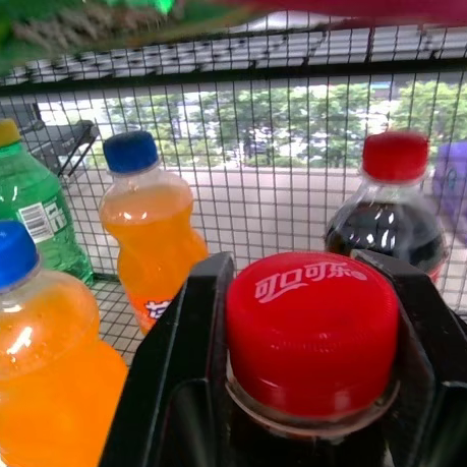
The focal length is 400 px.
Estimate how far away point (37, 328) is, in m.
0.150
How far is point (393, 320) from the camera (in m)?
0.067
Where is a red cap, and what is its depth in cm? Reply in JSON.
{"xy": [310, 330], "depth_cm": 6.5}
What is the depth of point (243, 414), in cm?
7.5
